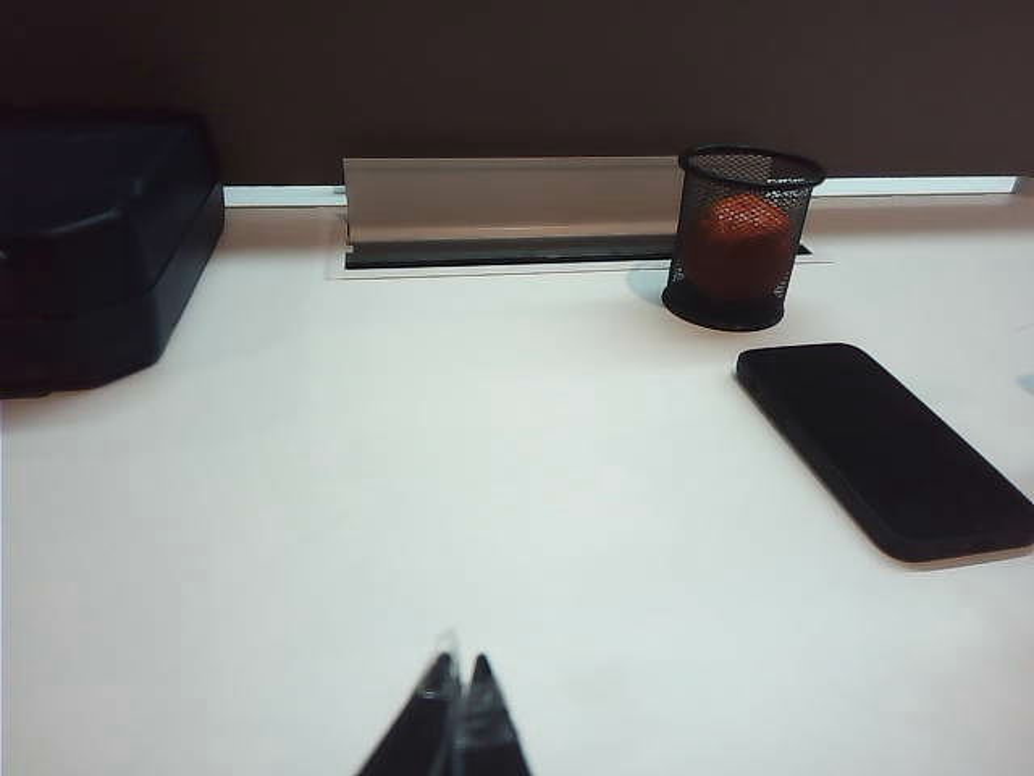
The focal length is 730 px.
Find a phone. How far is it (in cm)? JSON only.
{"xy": [921, 492], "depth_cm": 32.0}
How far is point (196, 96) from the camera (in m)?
0.552
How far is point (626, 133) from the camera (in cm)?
62.9
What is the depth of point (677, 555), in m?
0.298
